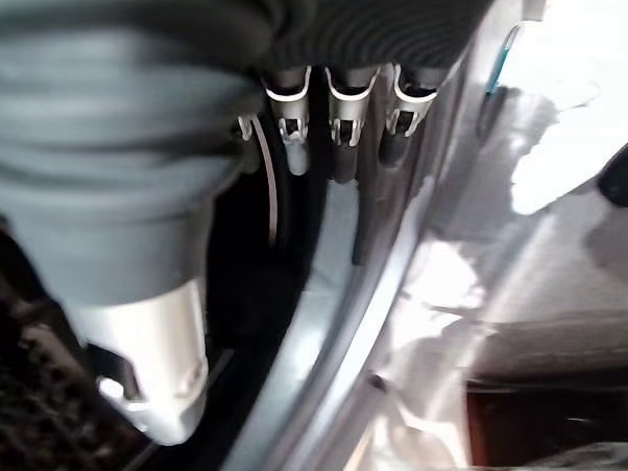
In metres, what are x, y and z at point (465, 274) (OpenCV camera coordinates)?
(0.232, 0.060, 0.507)

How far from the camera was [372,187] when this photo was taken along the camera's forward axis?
208 millimetres

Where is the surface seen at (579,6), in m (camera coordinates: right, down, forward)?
(0.309, -0.266, 0.398)

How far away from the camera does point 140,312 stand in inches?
2.54

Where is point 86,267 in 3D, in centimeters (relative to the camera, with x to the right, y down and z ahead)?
(-4.2, 0.6, 5.9)

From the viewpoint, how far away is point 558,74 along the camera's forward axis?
1.382 feet

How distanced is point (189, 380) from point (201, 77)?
0.216 ft

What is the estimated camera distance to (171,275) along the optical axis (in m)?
0.065

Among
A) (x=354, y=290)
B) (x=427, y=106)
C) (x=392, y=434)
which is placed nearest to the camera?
(x=427, y=106)

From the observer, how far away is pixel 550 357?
472mm

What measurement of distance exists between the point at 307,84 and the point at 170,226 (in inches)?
3.61

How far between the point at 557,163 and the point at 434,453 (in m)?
0.505

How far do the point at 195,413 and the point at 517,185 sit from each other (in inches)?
19.76

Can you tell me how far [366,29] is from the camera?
6.8 centimetres

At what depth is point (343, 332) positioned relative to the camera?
0.808 ft

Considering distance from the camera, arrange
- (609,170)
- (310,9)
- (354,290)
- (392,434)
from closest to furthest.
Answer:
(310,9) → (354,290) → (609,170) → (392,434)

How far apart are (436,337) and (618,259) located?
0.257 meters

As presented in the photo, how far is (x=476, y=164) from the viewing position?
48.0 cm

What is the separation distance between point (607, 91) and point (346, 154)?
0.432 meters

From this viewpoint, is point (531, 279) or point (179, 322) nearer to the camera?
point (179, 322)

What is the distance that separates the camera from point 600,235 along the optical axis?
0.430 metres

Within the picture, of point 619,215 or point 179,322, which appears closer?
point 179,322

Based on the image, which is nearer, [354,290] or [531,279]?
[354,290]
